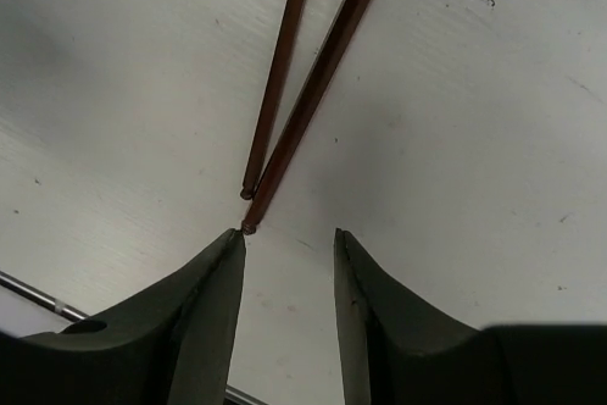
gripper lateral delta to the hex key at (x=355, y=7): 2 cm right.
fingertip advance needed to reach the hex key at (x=355, y=7): 7 cm.
